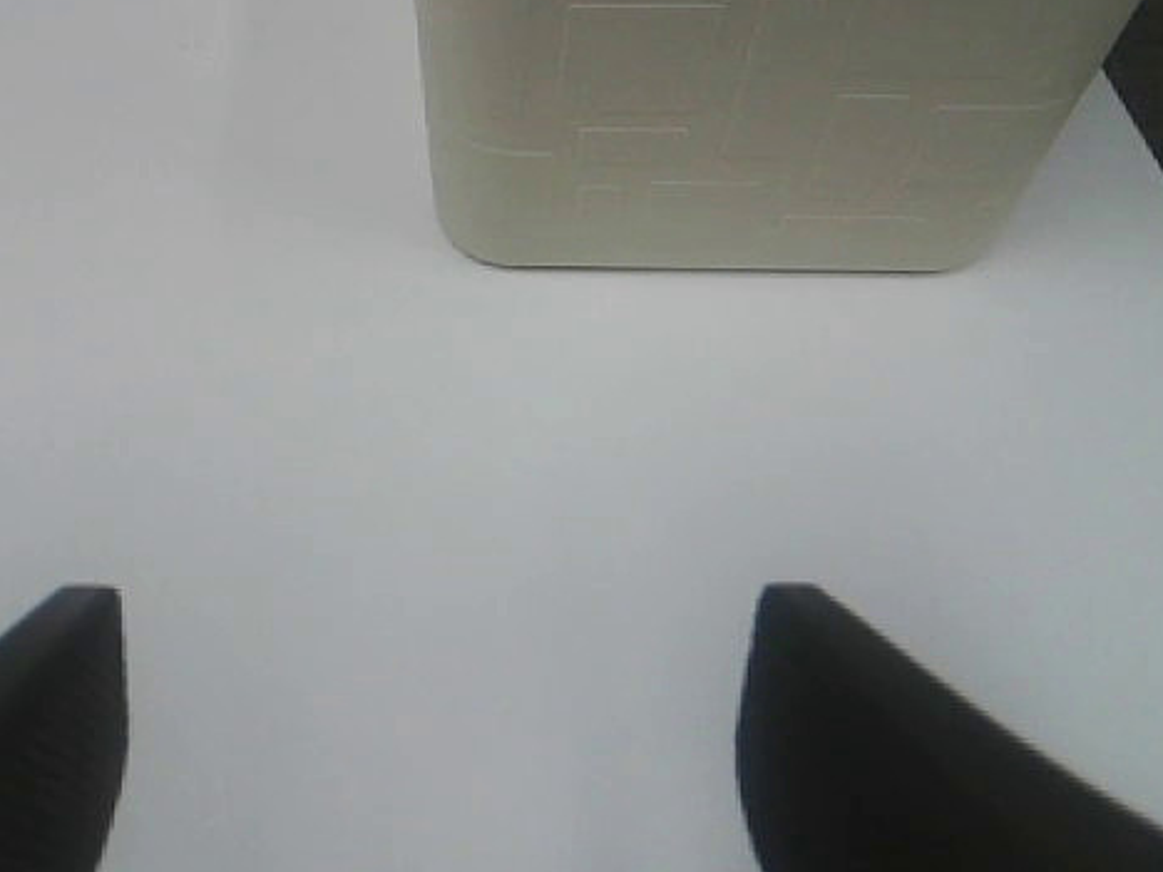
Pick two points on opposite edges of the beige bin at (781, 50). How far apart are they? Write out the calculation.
Actual span ≈ 20.8 cm
Edge pixels: (418, 37), (1117, 37)
Span in the image = 1117 − 418 = 699 px
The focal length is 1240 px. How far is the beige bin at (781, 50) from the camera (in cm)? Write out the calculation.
Depth = focal length × actual span / span in the image = 1240 × 20.8 / 699 = 36.9 cm
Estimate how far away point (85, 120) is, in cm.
52.5
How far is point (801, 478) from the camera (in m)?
0.420
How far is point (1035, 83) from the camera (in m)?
0.383
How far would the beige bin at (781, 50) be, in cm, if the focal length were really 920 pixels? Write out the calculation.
Depth = focal length × actual span / span in the image = 920 × 20.8 / 699 = 27.4 cm
